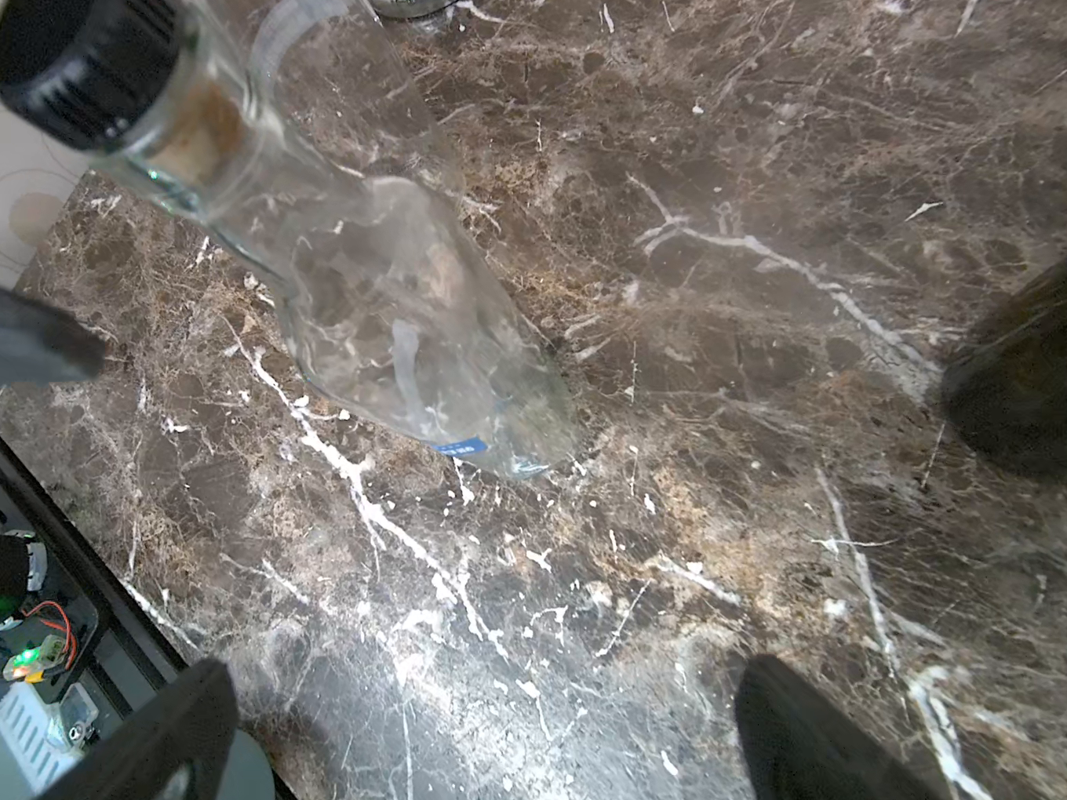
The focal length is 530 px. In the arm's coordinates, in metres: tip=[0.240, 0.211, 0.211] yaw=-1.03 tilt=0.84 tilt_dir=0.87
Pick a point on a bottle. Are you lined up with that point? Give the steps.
Bottle: pixel (145, 108)
Spot straight below the gripper: (619, 614)
Error right in the image ≈ -0.031 m
Error up in the image ≈ 0.076 m
Image right, in the arm's axes = (cos(yaw), sin(yaw)) = (cos(-1.03), sin(-1.03)) = (0.515, -0.857)
Image up, in the arm's axes = (-sin(yaw), cos(yaw)) = (0.857, 0.515)
Move = error right × image right + error up × image up = -0.031 × (0.515, -0.857) + 0.076 × (0.857, 0.515) = (0.049, 0.066) m
Goal = tip + move = (0.240, 0.211) + (0.049, 0.066) = (0.289, 0.277) m
Distance to move = √(0.049² + 0.066²) = 0.082 m
Lined up (within 0.02 m)? 0.082 ≥ 0.02, so no
